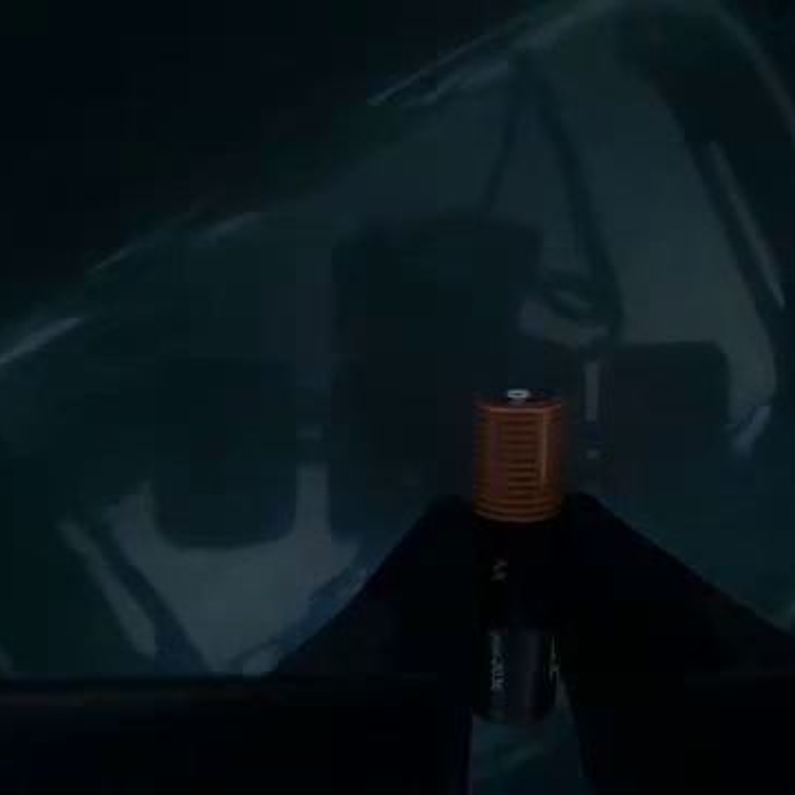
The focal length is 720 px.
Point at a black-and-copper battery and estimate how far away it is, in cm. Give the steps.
Pixel: (517, 489)
Opposite edges: (518, 389), (518, 723)
Size in pixels = 723 - 389 = 334 px
Physical size ~ 4.5 cm
Distance = focal length * physical size / size in pixels = 720 * 4.5 / 334 = 9.7 cm
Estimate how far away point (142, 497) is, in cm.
12.5
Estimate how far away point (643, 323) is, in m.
0.121
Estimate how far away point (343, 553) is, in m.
0.127
